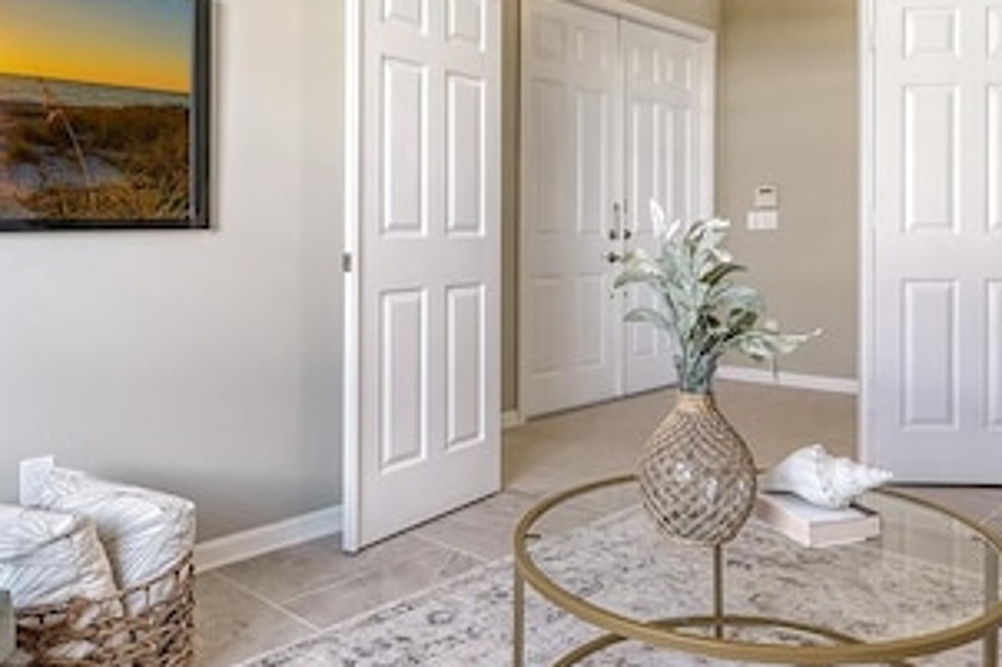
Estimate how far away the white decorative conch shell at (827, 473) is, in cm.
170.7
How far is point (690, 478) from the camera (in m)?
1.612
